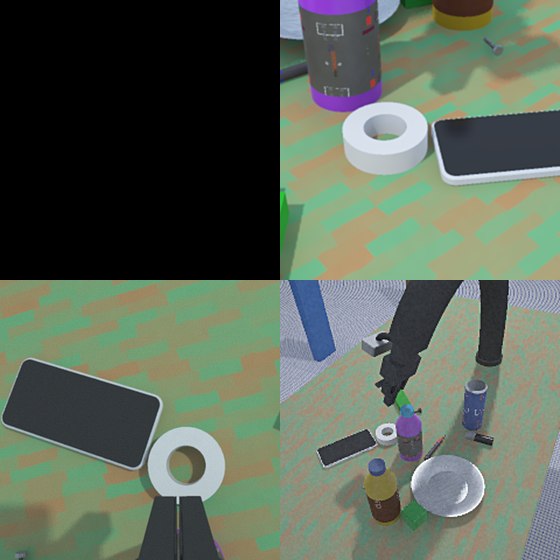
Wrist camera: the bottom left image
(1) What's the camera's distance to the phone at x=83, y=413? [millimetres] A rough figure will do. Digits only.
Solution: 263
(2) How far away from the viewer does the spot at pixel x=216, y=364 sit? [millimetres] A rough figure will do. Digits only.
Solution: 250
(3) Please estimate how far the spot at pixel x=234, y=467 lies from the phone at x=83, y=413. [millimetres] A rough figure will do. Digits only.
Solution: 141
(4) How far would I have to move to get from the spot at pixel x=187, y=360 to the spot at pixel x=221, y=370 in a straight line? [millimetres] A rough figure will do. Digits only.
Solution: 33
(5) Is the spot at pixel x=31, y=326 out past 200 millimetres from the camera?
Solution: Yep.
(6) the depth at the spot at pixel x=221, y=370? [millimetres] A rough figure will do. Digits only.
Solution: 248
